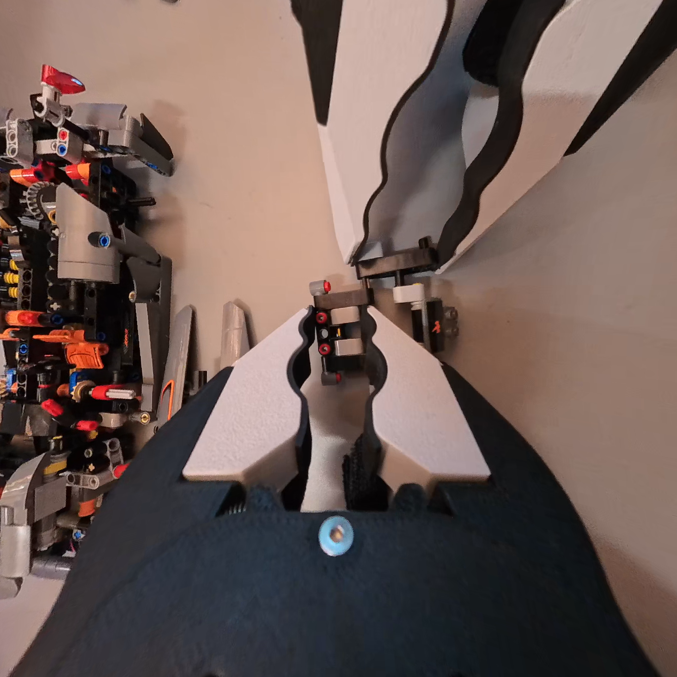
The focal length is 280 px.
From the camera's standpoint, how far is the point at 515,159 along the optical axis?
9.4 cm

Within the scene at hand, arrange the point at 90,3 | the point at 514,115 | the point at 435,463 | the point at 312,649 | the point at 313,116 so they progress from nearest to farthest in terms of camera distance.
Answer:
the point at 312,649 < the point at 435,463 < the point at 514,115 < the point at 313,116 < the point at 90,3

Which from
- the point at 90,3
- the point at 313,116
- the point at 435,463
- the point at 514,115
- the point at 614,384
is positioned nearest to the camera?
the point at 435,463

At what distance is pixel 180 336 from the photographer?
0.172 m

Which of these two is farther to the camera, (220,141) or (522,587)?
(220,141)

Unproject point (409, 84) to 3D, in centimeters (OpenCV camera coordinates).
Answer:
(2.0, -7.0, 7.8)

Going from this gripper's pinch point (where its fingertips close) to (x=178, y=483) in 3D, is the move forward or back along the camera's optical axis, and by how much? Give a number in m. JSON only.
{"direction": "back", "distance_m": 0.091}

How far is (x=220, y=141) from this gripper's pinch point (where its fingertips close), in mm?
131

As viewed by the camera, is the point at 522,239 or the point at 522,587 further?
the point at 522,239

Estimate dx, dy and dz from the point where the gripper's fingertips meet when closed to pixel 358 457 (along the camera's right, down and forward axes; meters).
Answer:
(0.011, 0.080, 0.003)

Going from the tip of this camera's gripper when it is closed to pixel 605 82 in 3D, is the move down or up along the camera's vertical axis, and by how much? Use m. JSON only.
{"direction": "up", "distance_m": 0.055}

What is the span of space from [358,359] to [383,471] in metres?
0.076

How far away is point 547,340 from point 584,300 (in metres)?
0.026

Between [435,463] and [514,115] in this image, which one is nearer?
[435,463]

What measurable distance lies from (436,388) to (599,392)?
0.112 m

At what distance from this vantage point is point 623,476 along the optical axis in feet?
0.446

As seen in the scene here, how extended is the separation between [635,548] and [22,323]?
31.4 centimetres

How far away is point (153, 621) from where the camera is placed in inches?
1.58

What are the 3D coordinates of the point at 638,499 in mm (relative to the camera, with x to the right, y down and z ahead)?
(142, 76, 135)

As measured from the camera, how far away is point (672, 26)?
0.069 m

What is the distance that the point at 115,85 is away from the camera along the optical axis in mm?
190

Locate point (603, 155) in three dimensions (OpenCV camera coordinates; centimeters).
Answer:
(13.0, -9.0, 13.9)

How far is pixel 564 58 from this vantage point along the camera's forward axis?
0.074 metres

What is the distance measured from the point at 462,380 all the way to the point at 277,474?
0.060 meters

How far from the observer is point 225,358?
162mm

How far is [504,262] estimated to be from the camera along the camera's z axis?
14.7 centimetres

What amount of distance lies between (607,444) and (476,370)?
0.068 meters
